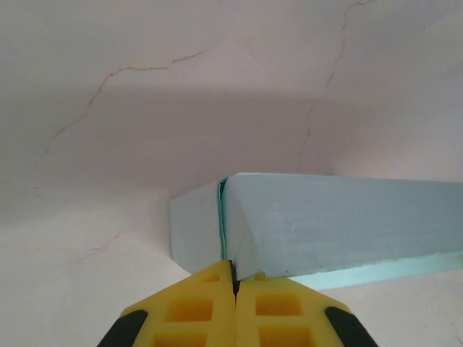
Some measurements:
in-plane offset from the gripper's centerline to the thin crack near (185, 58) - Left by 4 centimeters, up by 6 centimeters.
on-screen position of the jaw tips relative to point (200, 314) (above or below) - Above.
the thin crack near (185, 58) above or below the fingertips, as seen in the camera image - Above.
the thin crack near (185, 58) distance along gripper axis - 15 centimeters.
